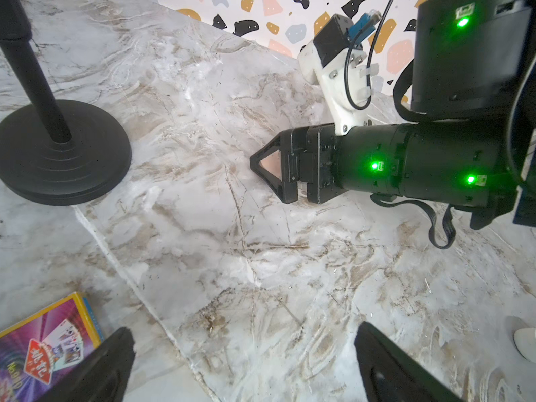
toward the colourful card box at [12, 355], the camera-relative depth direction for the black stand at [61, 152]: closer
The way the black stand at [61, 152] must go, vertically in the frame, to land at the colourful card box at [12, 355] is down.
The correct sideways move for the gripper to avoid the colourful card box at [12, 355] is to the right.
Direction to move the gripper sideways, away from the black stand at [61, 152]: right.
